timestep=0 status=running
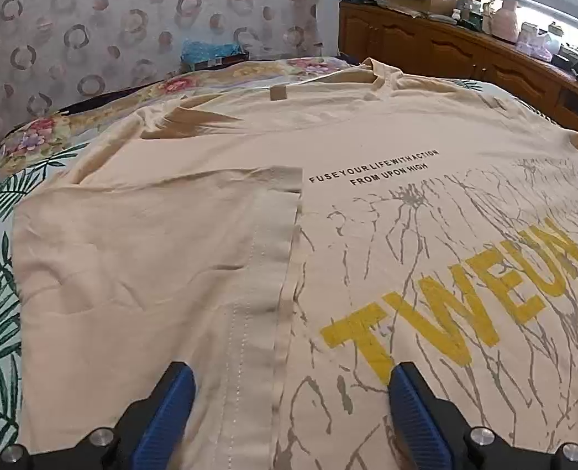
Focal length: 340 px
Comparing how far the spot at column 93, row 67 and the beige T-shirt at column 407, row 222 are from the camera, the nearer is the beige T-shirt at column 407, row 222.
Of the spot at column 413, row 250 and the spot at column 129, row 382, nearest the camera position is the spot at column 129, row 382.
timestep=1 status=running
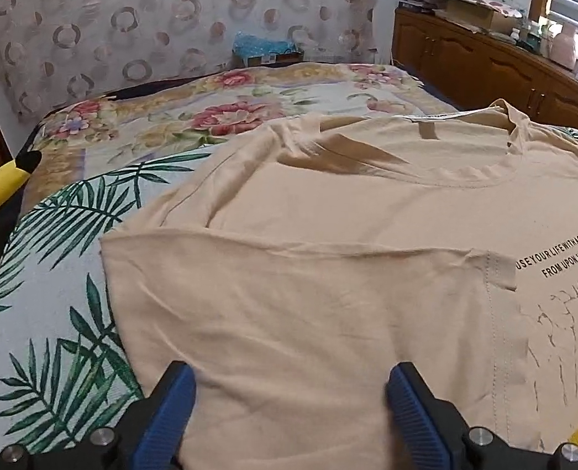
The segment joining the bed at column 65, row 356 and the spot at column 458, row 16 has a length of 203.5 cm.
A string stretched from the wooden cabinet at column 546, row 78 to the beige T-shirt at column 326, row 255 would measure 155.0 cm.
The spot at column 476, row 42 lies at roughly 132.2 cm from the camera.
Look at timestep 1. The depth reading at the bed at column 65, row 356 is 12.4 cm.
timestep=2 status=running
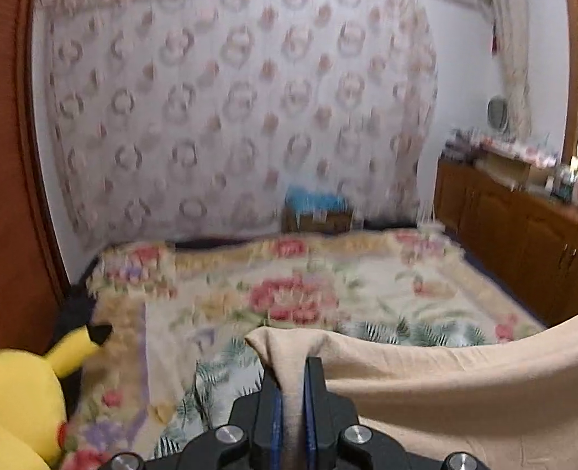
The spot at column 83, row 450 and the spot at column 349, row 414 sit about 58.7 cm from each other.
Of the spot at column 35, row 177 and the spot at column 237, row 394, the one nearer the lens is the spot at column 237, row 394.
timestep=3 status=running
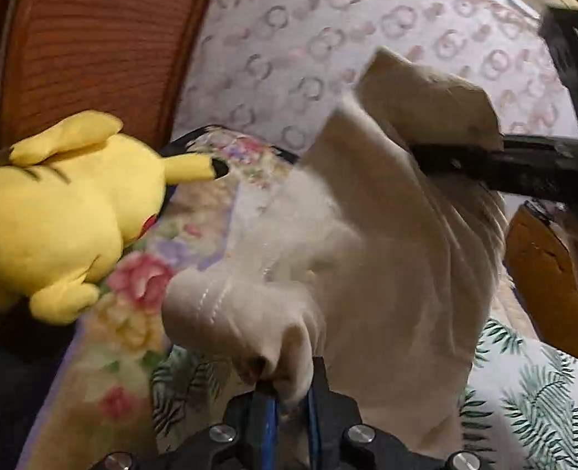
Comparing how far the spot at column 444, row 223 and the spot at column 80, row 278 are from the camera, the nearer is the spot at column 444, row 223.
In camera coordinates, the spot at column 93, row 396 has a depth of 31.9 cm.
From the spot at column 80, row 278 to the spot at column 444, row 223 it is 37.6 cm.
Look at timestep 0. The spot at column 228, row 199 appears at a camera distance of 18.9 cm.
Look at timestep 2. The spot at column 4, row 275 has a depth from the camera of 62.1 cm.
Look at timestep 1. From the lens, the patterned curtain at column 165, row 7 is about 140.9 cm away.
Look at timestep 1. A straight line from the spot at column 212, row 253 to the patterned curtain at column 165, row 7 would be 186.2 cm long.
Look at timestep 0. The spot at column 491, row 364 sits 11.6 cm from the camera.
